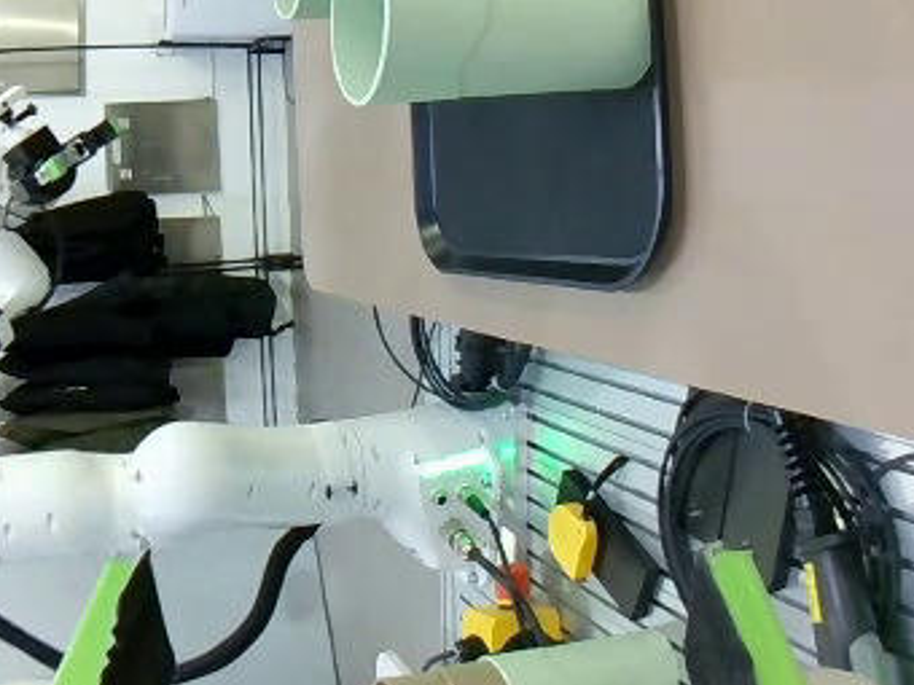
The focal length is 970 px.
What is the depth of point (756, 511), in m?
0.642
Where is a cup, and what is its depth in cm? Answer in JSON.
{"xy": [436, 22], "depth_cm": 44.1}
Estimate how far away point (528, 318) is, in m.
0.659
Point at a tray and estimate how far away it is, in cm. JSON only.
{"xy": [538, 189], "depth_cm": 63.5}
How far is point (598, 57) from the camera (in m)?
0.492
